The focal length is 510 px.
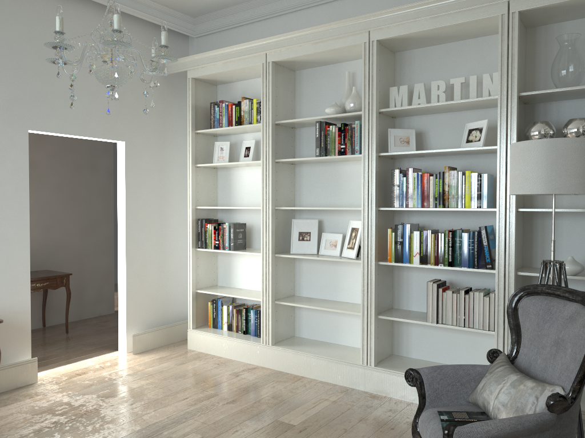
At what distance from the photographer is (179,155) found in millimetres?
5298

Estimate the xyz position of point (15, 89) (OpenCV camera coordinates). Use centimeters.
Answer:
(-215, -101, 392)

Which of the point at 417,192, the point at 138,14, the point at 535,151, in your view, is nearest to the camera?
the point at 535,151

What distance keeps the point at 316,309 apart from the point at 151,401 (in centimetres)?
160

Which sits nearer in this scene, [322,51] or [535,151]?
[535,151]

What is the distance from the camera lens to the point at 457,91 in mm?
3550

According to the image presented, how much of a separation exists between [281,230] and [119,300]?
68.8 inches

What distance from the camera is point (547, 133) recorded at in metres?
3.13

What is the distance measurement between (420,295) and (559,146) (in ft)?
5.98

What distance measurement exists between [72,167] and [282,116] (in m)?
3.02

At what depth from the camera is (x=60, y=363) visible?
449 cm

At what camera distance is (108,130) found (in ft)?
15.1

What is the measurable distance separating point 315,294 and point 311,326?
0.30 meters

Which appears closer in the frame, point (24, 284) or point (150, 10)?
point (24, 284)

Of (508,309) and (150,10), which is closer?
(508,309)

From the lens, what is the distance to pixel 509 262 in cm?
323

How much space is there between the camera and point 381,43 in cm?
382

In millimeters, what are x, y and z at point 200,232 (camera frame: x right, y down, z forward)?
(-893, 131, 4934)

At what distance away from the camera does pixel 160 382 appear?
4003 millimetres

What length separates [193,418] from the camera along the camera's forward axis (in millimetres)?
3345

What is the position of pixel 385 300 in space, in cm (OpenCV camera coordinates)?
(73, 65, 399)

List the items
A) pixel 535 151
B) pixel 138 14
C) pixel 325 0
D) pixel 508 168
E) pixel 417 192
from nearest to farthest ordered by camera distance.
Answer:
1. pixel 535 151
2. pixel 508 168
3. pixel 417 192
4. pixel 325 0
5. pixel 138 14

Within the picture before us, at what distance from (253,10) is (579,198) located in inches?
129
